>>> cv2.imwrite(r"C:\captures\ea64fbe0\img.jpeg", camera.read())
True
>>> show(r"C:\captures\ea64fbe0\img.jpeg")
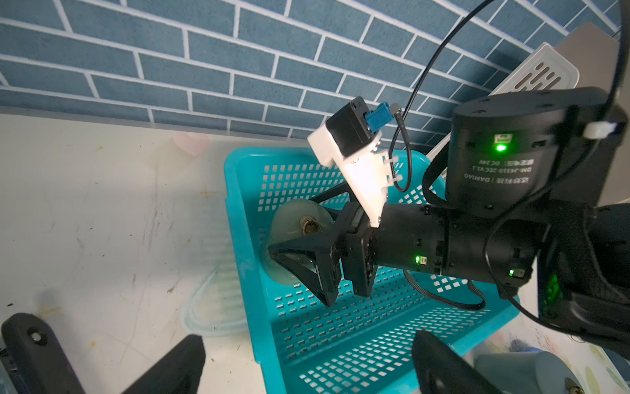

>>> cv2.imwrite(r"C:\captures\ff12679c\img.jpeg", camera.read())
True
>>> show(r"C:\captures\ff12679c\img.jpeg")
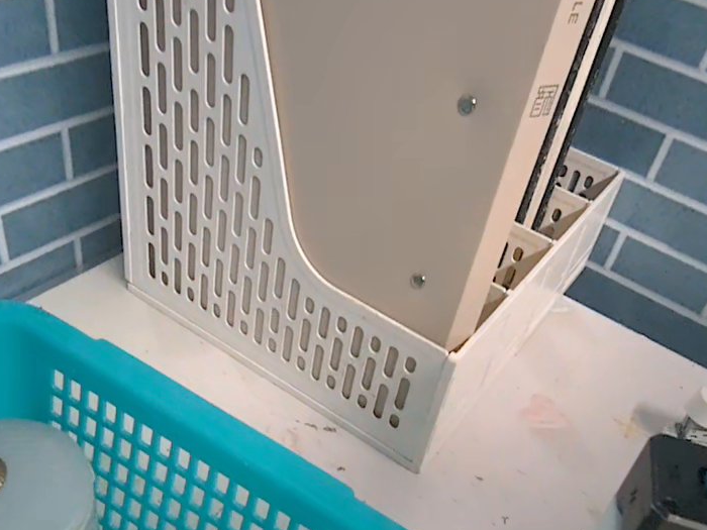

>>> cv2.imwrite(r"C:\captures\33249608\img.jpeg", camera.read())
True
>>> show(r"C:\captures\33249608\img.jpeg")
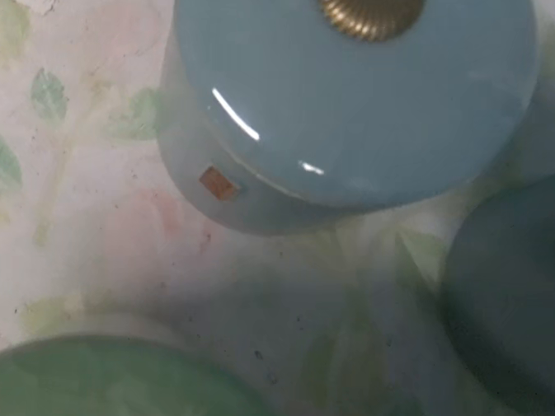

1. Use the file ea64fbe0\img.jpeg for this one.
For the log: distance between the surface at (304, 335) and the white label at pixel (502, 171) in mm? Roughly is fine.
About 259 millimetres.
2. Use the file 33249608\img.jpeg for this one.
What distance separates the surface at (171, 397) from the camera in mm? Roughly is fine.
About 75 millimetres.
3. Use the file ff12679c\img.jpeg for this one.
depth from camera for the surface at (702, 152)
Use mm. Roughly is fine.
About 575 millimetres.
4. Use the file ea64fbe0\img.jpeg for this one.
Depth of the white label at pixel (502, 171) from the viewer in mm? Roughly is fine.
About 117 millimetres.
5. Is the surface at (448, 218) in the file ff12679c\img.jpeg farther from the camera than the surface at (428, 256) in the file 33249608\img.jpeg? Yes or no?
Yes.
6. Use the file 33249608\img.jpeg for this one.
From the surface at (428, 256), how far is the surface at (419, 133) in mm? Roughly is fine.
About 105 millimetres.
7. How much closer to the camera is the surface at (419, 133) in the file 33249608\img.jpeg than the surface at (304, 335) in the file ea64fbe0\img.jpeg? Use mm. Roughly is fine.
151 millimetres.
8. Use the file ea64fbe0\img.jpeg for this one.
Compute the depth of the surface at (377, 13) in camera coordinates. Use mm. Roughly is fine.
About 324 millimetres.
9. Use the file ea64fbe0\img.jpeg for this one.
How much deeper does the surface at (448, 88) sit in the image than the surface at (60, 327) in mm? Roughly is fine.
About 259 millimetres.
